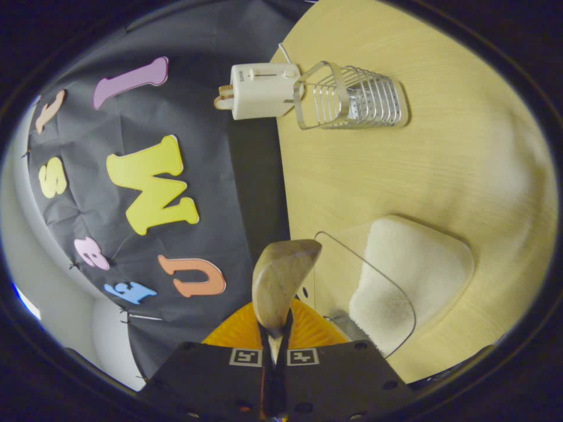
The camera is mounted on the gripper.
### Camera distance of pixel (388, 204), in cm? No need to be exact. Reply in plain English.
Pixel (388, 204) lies at roughly 28 centimetres from the camera.

### Could you tell me how far apart pixel (200, 282) and pixel (312, 226) really are, in cm? No need to be exact. Reply in plain English.
In the real scene, pixel (200, 282) and pixel (312, 226) are separated by 61 centimetres, point to point.

### Check whether the distance from the camera to pixel (340, 261) is below 70 centimetres. True or false?
True

### What depth does the camera see pixel (200, 282) at, in cm? No need to be exact. Reply in plain English.
The scene depth at pixel (200, 282) is 80 centimetres.

### How far is it from pixel (185, 173) over to pixel (297, 248), in cm? No need to be exact. Reply in plain English.
The straight-line distance between pixel (185, 173) and pixel (297, 248) is 62 centimetres.

### I need to know: is pixel (297, 248) nearer the camera than pixel (312, 226) is? True or false?
True

